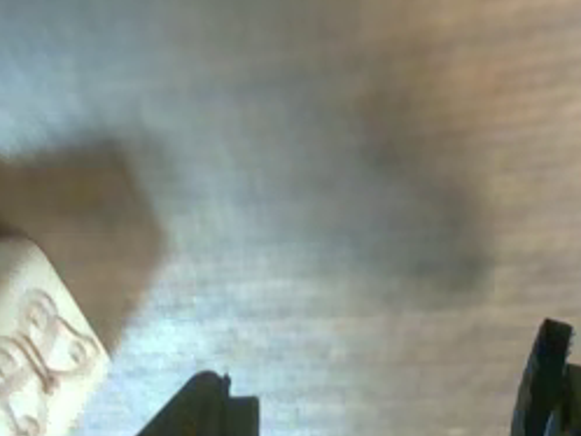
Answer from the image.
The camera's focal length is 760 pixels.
the surface at <430, 234> camera distance	105 millimetres
the surface at <250, 308> range from camera	123 millimetres
the surface at <351, 297> camera distance	116 millimetres
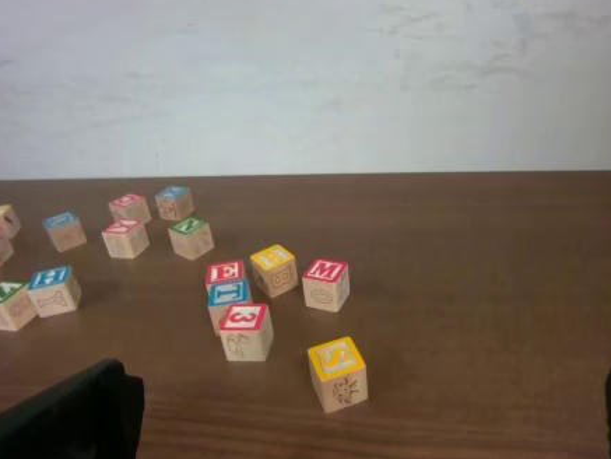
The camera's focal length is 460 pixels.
the surface at <11, 4> camera distance	602 millimetres
the surface at <298, 391> range from camera	317 millimetres
the surface at <132, 358> camera distance	365 millimetres
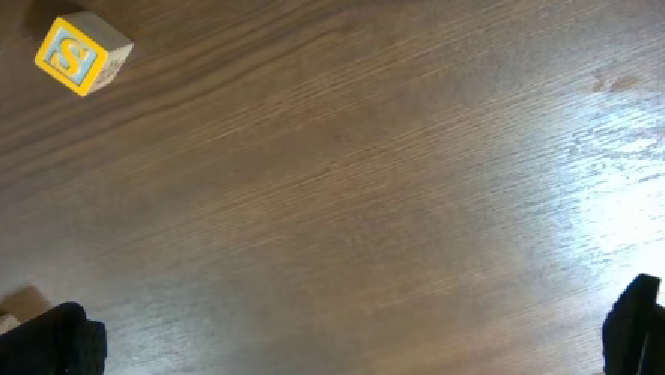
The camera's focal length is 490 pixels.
the surface at <573, 252> camera distance	315 millimetres
the surface at <77, 211> range from camera	322 millimetres
the surface at <321, 314> camera distance	348 millimetres
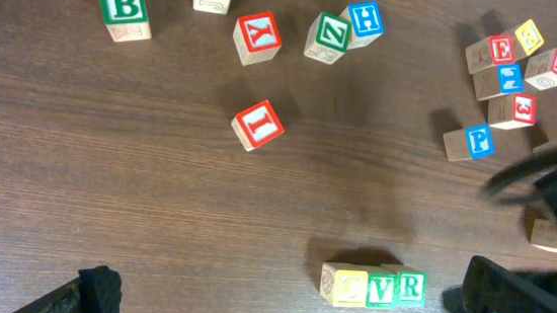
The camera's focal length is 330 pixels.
the surface at <95, 259> camera distance	253 millimetres
the surface at <267, 237> range from camera	290 millimetres
the surface at <426, 203> camera distance	337 millimetres
